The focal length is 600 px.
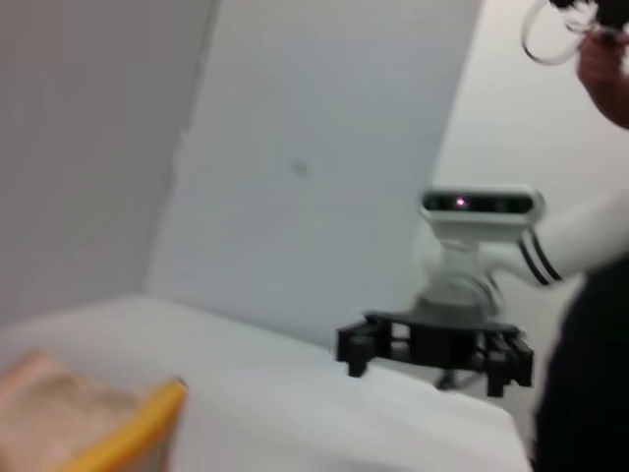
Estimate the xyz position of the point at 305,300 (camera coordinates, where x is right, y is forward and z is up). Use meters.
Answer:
(-0.004, 0.937, -0.097)

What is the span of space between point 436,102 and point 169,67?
1.293ft

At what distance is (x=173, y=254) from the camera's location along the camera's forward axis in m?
0.972

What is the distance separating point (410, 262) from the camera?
91.1 centimetres

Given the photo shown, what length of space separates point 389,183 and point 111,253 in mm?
420

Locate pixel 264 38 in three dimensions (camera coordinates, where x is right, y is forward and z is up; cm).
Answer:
(-6.7, 93.7, 31.2)

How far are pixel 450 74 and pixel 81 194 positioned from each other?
545mm

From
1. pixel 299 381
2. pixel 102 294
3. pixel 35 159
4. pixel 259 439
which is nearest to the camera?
pixel 259 439

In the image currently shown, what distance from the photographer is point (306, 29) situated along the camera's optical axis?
92.5 centimetres

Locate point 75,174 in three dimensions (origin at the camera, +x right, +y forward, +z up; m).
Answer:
(-0.279, 0.724, 0.077)

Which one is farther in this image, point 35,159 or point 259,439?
point 35,159

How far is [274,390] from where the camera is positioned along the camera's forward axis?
2.239 ft

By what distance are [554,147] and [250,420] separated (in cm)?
139.2

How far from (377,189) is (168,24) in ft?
1.250

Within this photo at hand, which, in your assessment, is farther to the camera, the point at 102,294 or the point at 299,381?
the point at 102,294

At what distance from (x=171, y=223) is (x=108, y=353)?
1.101 feet

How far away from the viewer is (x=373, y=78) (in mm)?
909

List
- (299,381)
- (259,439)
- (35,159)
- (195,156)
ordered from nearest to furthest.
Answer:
(259,439) < (35,159) < (299,381) < (195,156)

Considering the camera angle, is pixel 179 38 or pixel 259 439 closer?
pixel 259 439

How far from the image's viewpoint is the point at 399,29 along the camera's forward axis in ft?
2.952

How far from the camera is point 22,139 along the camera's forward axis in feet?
2.043

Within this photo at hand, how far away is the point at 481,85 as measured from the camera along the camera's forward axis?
1.711 metres

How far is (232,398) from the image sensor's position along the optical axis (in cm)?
63.2
